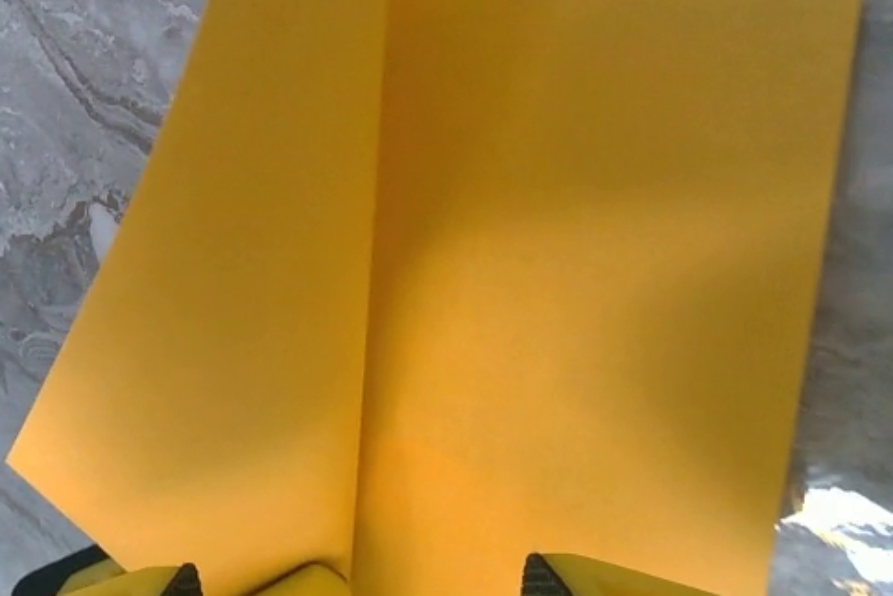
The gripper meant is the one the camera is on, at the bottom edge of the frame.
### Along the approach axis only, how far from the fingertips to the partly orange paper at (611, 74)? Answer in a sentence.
The along-axis distance from the fingertips to the partly orange paper at (611, 74) works out to 3.7 cm.

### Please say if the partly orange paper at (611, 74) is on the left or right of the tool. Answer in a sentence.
Relative to the end effector, the partly orange paper at (611, 74) falls on the right.

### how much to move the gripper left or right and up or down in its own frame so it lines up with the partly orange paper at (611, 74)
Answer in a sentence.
To line the gripper up with the partly orange paper at (611, 74) in its own frame, it should move 3.5 cm right and 6.0 cm up.

